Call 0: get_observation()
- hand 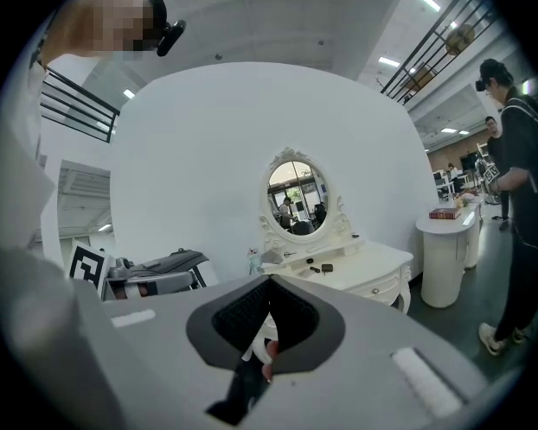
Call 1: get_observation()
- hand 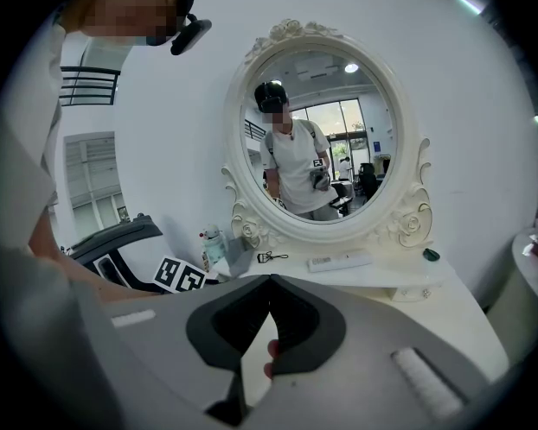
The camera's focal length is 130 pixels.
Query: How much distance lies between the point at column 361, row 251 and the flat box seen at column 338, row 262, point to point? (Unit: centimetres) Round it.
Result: 8 cm.
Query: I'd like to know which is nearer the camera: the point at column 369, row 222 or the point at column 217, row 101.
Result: The point at column 369, row 222.
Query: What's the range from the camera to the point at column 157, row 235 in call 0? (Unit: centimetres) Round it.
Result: 104 cm.
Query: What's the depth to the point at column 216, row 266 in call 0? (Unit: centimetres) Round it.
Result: 99 cm.
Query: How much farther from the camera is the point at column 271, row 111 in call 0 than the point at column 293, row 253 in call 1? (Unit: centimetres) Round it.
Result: 51 cm.
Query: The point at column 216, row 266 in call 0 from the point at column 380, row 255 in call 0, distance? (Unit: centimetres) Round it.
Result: 117 cm.
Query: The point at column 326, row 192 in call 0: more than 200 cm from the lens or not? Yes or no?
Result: No.
